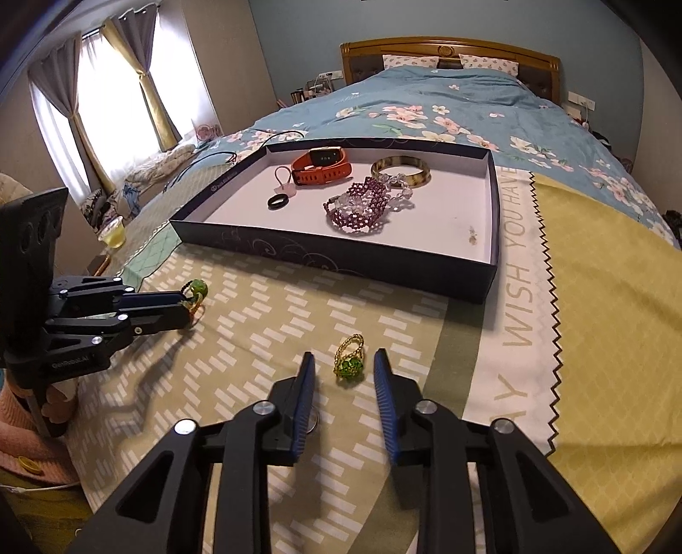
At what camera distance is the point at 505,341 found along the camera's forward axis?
12.2cm

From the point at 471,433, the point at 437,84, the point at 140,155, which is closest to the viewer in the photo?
the point at 471,433

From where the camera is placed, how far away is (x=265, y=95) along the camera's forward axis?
2.121 m

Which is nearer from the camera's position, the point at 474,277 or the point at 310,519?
the point at 310,519

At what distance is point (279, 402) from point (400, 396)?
0.142 ft

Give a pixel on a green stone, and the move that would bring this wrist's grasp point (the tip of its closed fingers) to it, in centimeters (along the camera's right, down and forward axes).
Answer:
[350,362], offset (0.3, -0.4, -0.4)

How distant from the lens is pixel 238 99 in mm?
1885

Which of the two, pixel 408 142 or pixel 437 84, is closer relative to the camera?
pixel 408 142

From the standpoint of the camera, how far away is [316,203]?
0.786ft

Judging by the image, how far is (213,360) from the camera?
0.486 ft

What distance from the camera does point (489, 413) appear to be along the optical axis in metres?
0.100

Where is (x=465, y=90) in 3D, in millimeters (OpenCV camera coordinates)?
(719, -1200, 1051)

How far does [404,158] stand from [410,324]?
212 millimetres

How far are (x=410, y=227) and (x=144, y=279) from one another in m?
0.268

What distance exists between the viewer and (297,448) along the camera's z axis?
0.228 ft

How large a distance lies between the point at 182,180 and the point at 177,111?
2.371m

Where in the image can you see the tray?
(341,264)

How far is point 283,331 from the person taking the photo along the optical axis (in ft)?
0.505

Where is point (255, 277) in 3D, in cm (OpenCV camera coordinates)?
(-6.6, -1.4, 19.0)

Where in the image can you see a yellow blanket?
[605,298]
